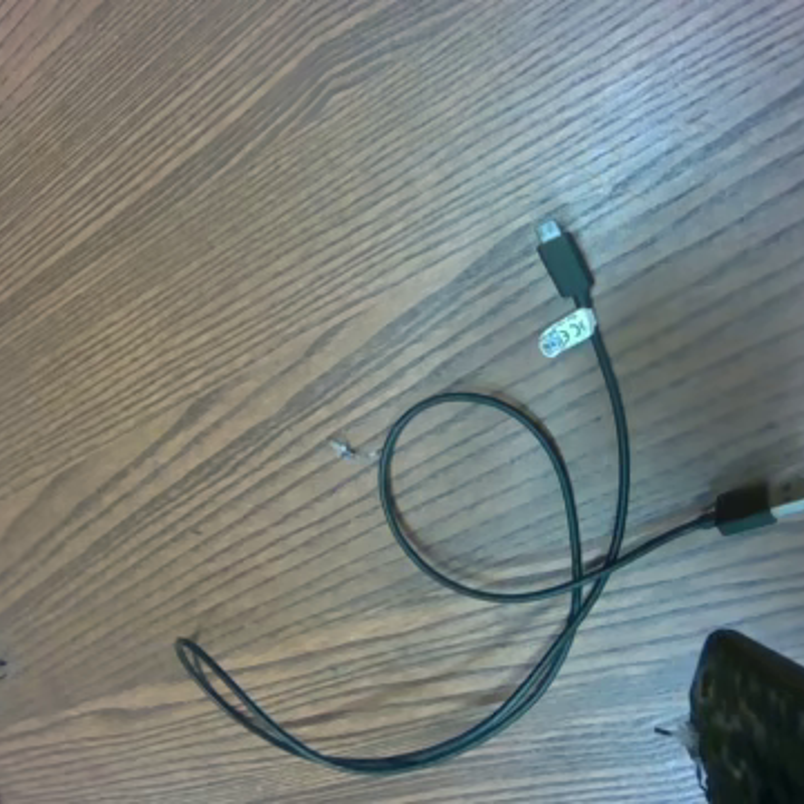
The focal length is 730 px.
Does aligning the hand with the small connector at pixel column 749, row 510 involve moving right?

yes

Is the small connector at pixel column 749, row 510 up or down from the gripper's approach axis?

It's down in the gripper's frame.

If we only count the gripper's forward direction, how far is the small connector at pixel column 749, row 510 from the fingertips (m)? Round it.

Still 0.14 meters.

